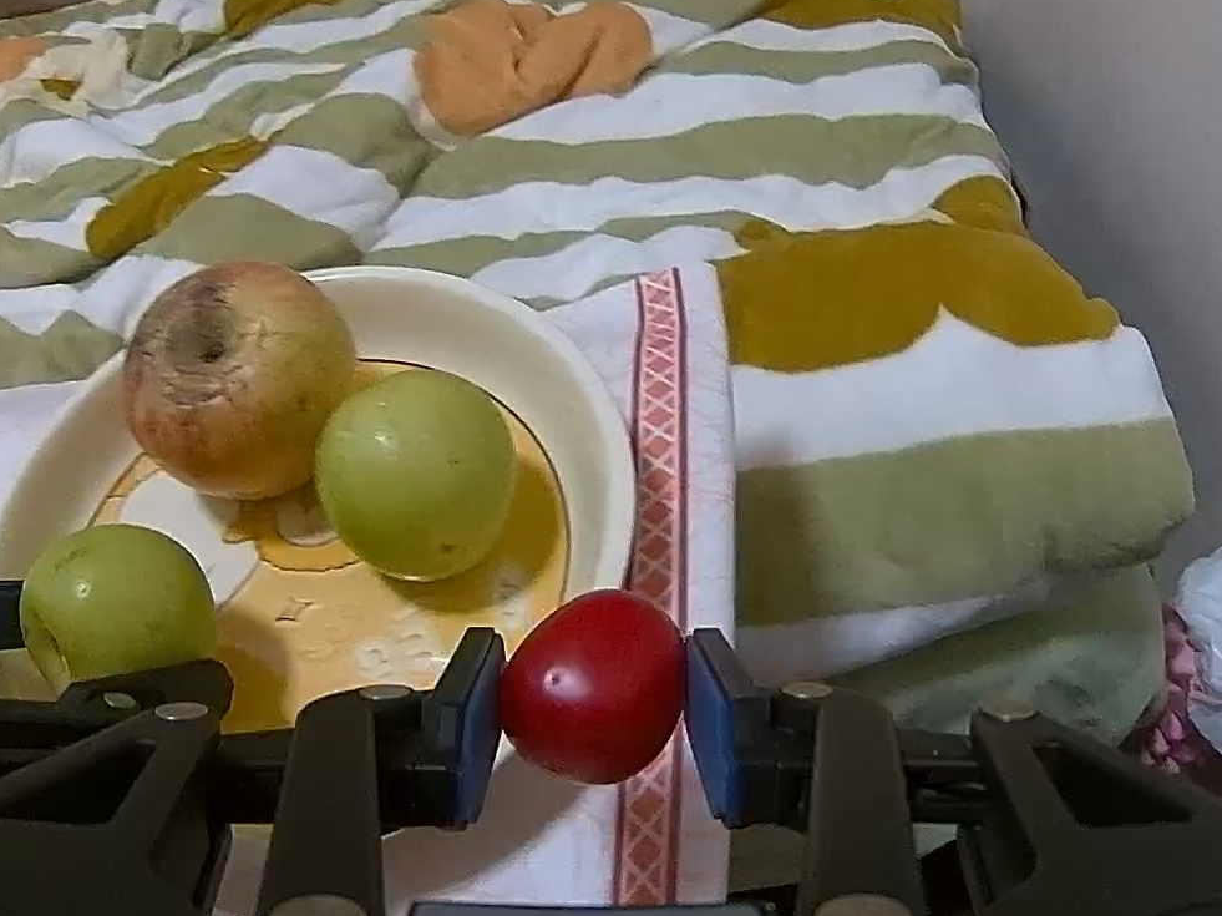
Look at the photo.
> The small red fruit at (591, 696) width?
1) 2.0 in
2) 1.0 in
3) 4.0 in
2
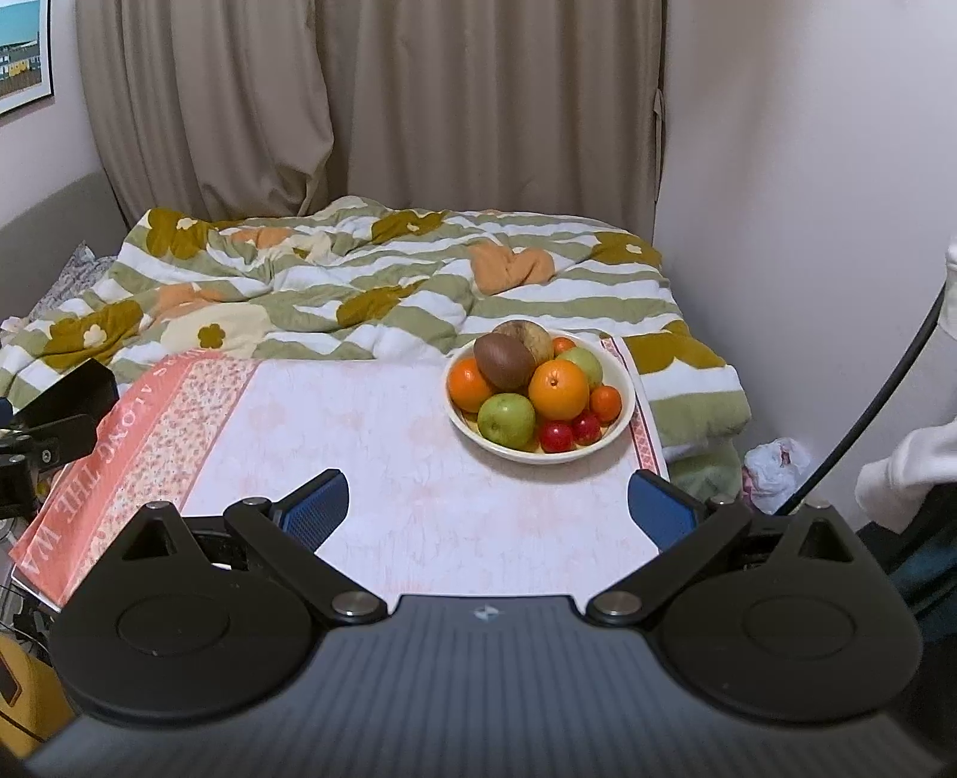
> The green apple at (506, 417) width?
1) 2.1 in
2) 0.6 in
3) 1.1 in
1
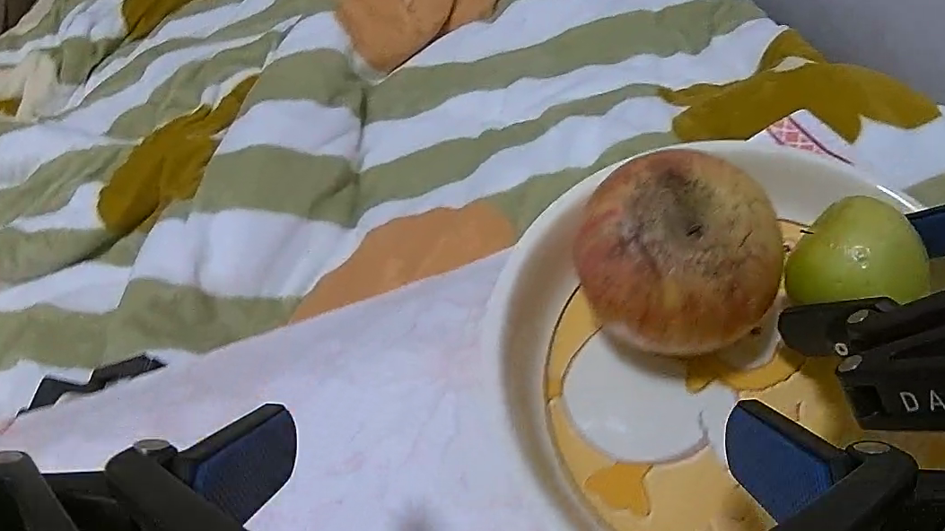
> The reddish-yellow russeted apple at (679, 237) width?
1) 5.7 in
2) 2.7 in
2
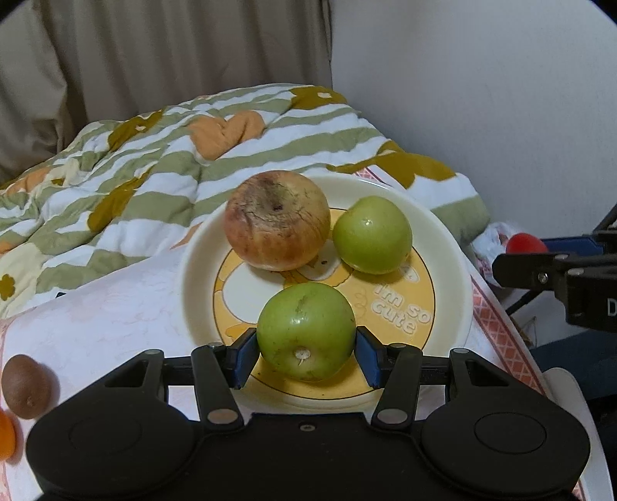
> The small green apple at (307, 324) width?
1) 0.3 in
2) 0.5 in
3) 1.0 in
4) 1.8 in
4
